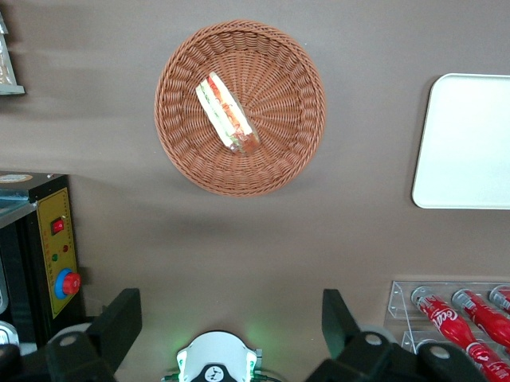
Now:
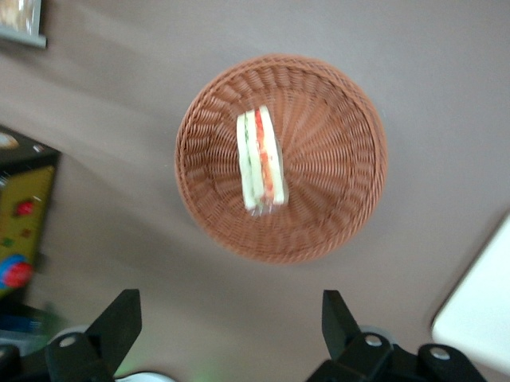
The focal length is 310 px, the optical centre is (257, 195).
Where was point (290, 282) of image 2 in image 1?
[289, 209]
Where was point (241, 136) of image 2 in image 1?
[203, 100]
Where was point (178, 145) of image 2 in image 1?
[158, 127]
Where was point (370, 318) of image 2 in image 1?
[362, 213]
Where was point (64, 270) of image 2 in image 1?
[105, 273]
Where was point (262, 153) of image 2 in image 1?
[223, 105]
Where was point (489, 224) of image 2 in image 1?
[420, 99]
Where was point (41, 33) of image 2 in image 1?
[18, 84]
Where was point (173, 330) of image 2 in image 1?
[212, 288]
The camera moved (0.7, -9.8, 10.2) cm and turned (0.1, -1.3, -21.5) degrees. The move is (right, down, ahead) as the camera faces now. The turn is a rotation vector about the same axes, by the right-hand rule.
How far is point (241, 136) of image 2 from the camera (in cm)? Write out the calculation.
In image 1: (203, 100)
Lens distortion: small
Corrected for the turn = (203, 100) rotated by (-0.1, 1.3, 21.5) degrees = (248, 89)
Parallax in y = 89 - 136 = -47 px
Pixels from centre = 89 - 195 = -106 px
Depth = (focal length * move down - pixels from centre * move ahead) / parallax = (310 * (-9.8) - (-106) * 10.2) / (-47) = (-3038 - (-1081.2)) / (-47) = -1956.8 / (-47) = 41.6 cm
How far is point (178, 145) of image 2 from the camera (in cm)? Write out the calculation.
In image 1: (158, 127)
Lens distortion: small
Corrected for the turn = (158, 127) rotated by (-0.1, 1.3, 21.5) degrees = (197, 98)
Parallax in y = 98 - 145 = -47 px
Pixels from centre = 98 - 195 = -97 px
Depth = (focal length * move down - pixels from centre * move ahead) / parallax = (310 * (-9.8) - (-97) * 10.2) / (-47) = (-3038 - (-989.4)) / (-47) = -2048.6 / (-47) = 43.6 cm
